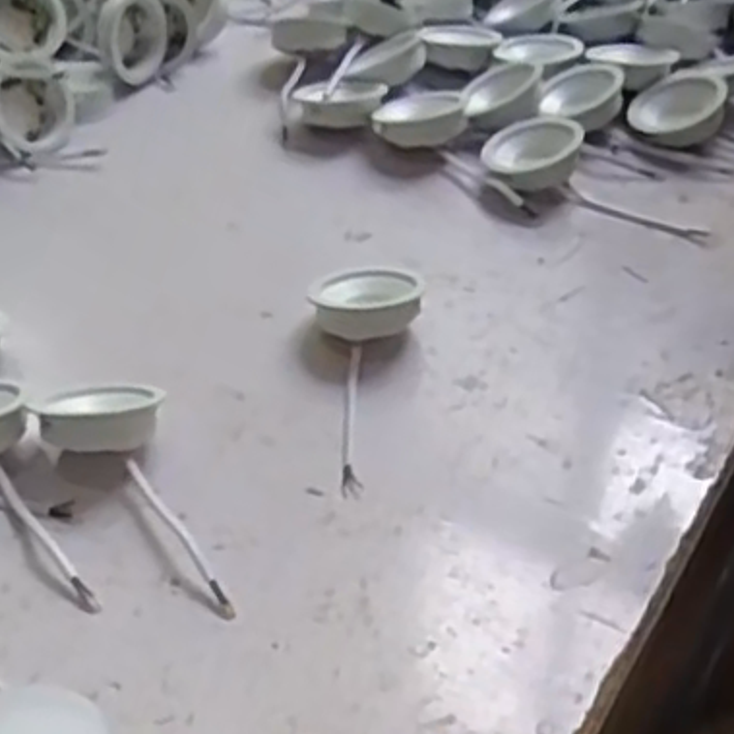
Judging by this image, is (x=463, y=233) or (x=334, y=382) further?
(x=463, y=233)

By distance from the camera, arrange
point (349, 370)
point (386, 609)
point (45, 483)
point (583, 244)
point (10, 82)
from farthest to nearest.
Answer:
point (10, 82) > point (583, 244) > point (349, 370) > point (45, 483) > point (386, 609)

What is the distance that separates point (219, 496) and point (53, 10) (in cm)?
48.0

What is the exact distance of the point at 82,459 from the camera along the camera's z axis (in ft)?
2.03

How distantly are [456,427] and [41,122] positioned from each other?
44.2 cm

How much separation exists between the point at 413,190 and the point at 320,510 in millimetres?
320

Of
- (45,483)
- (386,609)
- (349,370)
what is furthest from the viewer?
(349,370)

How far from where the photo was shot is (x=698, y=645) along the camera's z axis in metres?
1.26

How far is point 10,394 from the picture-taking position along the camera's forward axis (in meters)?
0.64

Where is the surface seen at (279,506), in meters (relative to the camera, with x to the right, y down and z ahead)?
(-0.045, 0.072, 0.602)

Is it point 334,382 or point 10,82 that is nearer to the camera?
point 334,382

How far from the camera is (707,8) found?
38.36 inches

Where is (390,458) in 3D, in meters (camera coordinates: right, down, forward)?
(0.012, 0.048, 0.623)

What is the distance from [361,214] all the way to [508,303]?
0.14 m

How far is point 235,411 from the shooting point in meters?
0.66

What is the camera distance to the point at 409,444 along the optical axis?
63.2 centimetres

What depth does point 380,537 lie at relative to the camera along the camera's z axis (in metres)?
0.58

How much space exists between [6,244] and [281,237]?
0.18 meters

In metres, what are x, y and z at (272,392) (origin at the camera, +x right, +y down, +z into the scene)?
(-0.055, 0.014, 0.672)

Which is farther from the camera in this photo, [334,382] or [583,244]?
[583,244]

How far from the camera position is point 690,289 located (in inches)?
29.25

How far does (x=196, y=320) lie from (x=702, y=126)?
1.319 feet

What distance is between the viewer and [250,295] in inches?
29.30
